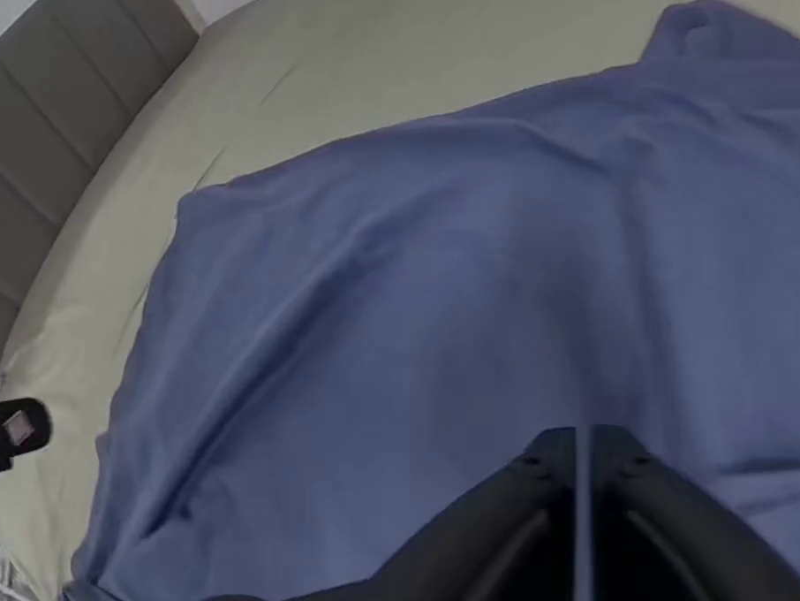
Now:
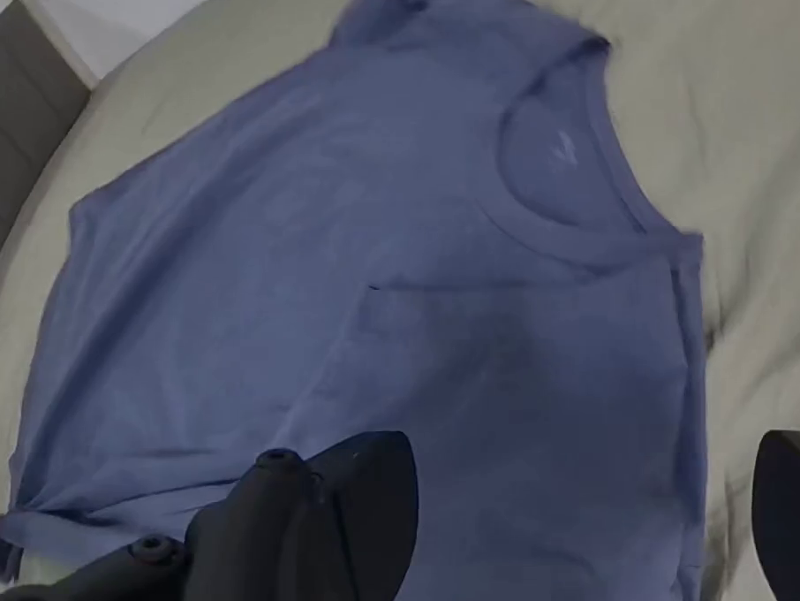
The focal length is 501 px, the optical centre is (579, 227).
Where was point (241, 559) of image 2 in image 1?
on the gripper
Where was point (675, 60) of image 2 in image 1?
out of view
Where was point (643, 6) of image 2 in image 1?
out of view
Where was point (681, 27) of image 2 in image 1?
out of view
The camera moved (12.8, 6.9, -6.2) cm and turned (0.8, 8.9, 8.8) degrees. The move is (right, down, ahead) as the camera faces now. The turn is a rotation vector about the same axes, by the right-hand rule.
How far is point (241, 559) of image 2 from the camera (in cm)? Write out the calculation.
In image 1: it moves with the camera, so can't triangulate
Depth by eye ≈ 4.9 cm
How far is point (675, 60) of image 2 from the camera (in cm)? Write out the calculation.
In image 1: out of view, so can't triangulate
Depth by eye ≈ 33.7 cm
